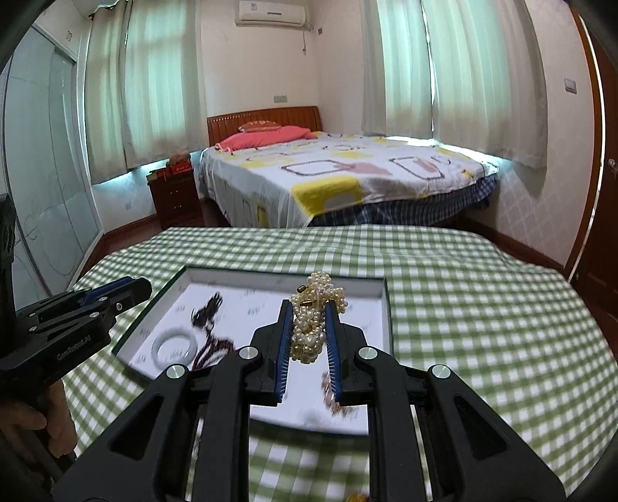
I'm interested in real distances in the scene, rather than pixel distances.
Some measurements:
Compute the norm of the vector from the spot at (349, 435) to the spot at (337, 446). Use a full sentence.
The segment joining the spot at (349, 435) and the spot at (337, 446) has a length of 1.6 cm.

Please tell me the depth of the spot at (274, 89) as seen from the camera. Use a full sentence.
The spot at (274, 89) sits 233.6 cm from the camera.

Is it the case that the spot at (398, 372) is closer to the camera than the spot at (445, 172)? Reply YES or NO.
YES.

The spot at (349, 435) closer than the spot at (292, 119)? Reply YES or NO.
YES.

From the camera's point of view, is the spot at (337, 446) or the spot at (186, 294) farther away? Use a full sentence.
Of the spot at (186, 294) and the spot at (337, 446), the one farther from the camera is the spot at (186, 294).

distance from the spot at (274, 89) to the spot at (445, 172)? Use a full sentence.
The direct distance between the spot at (274, 89) and the spot at (445, 172) works out to 229.2 cm.

